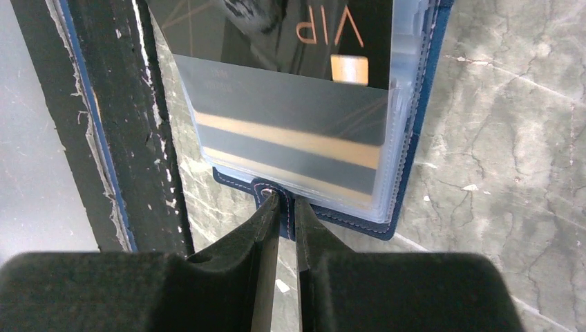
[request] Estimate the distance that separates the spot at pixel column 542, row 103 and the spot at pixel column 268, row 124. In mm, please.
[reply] Around 98mm.
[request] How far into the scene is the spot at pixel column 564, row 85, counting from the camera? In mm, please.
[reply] It's 94mm away.
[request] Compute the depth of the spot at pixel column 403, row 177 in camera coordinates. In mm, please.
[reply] It's 126mm away.
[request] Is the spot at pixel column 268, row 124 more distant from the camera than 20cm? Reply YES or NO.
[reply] NO
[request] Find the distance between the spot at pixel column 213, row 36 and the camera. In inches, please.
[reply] The depth is 4in.
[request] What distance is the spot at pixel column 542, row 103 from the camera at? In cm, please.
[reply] 10cm, roughly.
